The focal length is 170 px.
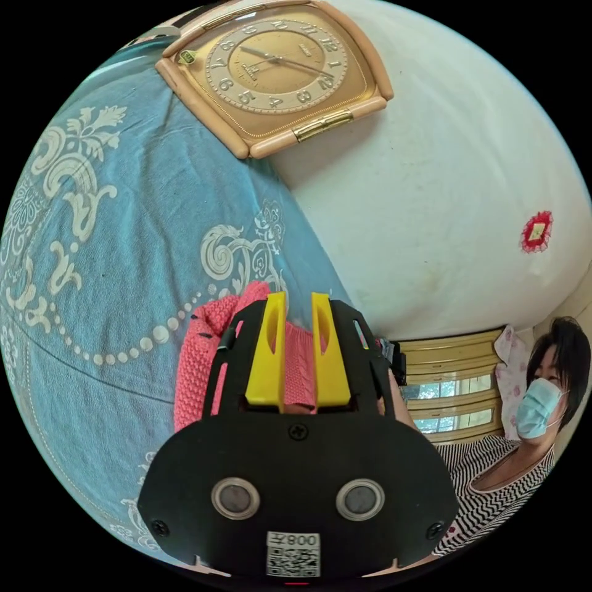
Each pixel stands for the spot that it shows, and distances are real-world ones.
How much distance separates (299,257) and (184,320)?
332 millimetres

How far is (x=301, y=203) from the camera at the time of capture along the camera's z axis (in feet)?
1.578

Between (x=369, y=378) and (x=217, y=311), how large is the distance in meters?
0.181

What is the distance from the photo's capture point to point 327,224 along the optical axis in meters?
0.545

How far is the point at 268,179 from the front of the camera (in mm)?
343

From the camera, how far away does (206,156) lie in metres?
0.197

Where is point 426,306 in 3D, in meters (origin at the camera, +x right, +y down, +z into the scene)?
(0.844, 0.043, 0.945)

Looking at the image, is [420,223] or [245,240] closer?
[245,240]

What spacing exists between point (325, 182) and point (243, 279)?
1.192 feet

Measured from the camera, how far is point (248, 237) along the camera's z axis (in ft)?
0.944

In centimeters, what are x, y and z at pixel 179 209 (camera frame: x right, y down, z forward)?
(-15.2, -11.8, 17.4)

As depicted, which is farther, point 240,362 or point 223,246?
point 223,246

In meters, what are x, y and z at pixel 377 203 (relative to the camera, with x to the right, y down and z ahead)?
(0.240, -0.289, 0.440)

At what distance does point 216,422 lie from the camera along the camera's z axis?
0.047 meters

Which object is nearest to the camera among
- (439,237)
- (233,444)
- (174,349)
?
(233,444)

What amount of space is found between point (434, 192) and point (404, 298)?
664mm

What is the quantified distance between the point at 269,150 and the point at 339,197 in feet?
0.878

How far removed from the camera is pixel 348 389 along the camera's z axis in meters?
0.065

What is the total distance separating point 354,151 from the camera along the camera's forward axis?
319 millimetres

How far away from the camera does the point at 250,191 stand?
29.1 cm

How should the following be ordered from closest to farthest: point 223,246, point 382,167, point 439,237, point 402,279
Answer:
point 223,246, point 382,167, point 439,237, point 402,279

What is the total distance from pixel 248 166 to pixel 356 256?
520 mm

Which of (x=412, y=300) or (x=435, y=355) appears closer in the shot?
(x=412, y=300)
